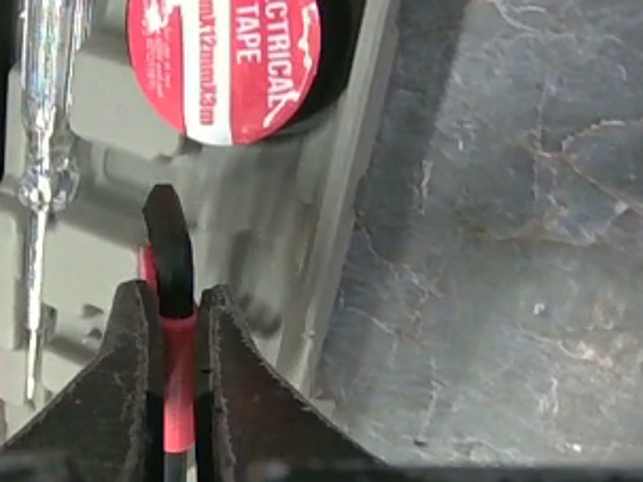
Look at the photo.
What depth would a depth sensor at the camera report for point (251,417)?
8.9cm.
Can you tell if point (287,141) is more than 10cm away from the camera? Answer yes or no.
Yes.
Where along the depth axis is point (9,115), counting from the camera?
18.1cm.
